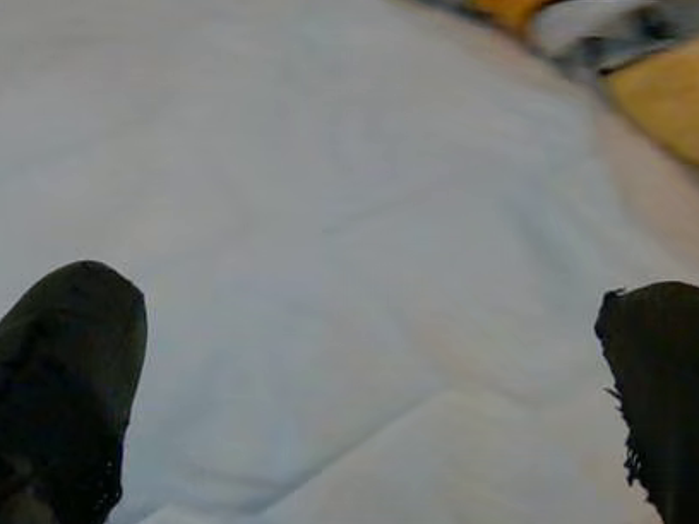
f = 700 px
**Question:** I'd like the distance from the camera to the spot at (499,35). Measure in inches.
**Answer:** Estimated at 17.1 inches.

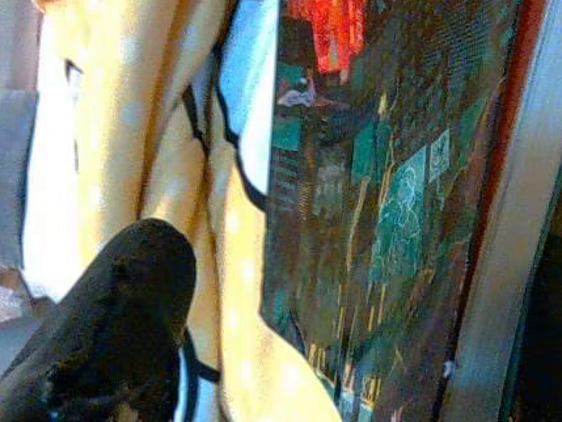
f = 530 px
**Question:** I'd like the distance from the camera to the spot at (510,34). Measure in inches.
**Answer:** Estimated at 2.9 inches.

